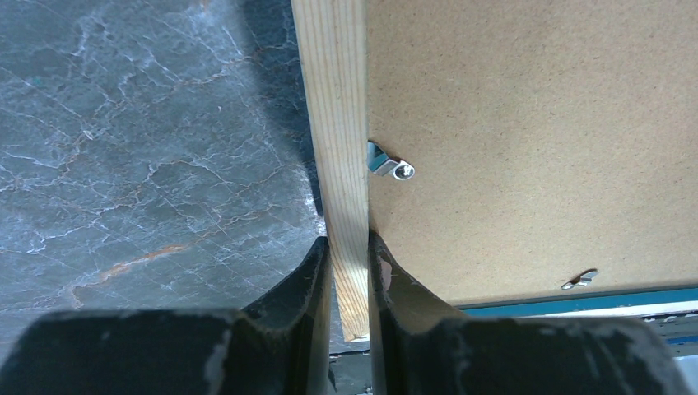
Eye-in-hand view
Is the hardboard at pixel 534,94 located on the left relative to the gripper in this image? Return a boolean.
False
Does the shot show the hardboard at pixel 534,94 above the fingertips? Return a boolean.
True.
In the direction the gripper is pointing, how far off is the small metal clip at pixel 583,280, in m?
Measured along the approach axis, the fingertips are short of the small metal clip at pixel 583,280 by 0.007 metres.
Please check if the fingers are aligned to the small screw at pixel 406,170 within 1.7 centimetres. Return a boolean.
False
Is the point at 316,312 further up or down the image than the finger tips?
The point at 316,312 is further down in the image.
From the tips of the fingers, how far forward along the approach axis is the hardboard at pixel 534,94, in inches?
Moving straight along its axis, the tool tip reaches the level of the hardboard at pixel 534,94 after 0.4 inches.
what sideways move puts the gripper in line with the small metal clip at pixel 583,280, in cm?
The left/right gap between the gripper fingers and the small metal clip at pixel 583,280 measures 12.8 centimetres right.
